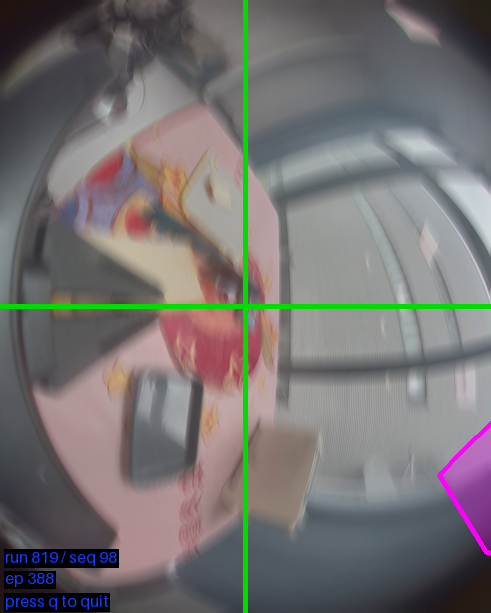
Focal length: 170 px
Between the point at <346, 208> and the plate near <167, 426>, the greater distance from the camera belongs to the point at <346, 208>.
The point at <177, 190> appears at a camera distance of 24.9 cm.
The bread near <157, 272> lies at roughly 9.1 cm from the camera.
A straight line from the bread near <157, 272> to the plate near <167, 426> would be 20.7 cm long.
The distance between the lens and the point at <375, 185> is 99.5 cm.
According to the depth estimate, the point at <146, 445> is 14.7 cm from the camera.
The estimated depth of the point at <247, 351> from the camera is 38.3 cm.
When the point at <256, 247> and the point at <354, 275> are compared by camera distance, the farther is the point at <354, 275>.
